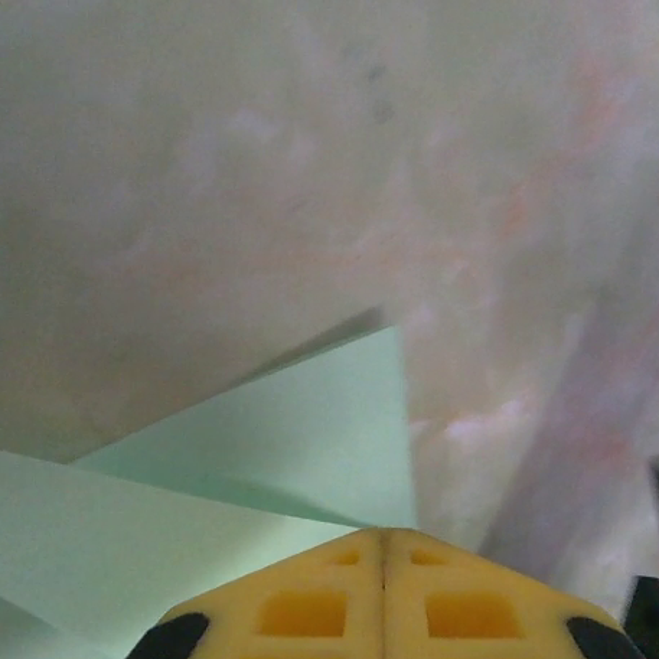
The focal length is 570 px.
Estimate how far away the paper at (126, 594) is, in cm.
9.5
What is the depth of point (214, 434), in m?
0.098
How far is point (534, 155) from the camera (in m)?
0.150
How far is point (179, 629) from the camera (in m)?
0.061
